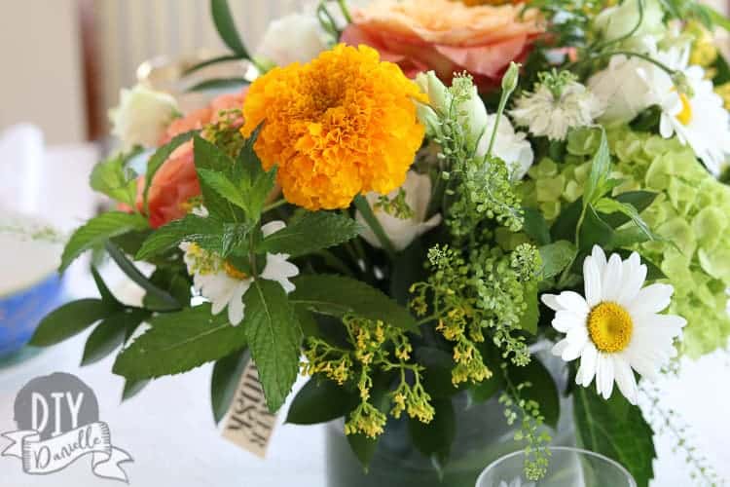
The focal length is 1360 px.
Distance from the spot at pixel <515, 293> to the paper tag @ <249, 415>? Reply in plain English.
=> I get 206 millimeters.
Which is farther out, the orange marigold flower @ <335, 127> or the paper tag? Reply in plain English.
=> I'd go with the paper tag.
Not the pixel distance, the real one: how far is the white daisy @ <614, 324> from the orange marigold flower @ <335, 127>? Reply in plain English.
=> approx 133 millimeters
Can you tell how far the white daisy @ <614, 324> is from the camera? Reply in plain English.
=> 528 millimeters from the camera.
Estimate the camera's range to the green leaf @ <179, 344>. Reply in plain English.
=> Maybe 561 millimeters.
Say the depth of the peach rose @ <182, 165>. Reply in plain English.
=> 600 millimeters from the camera.
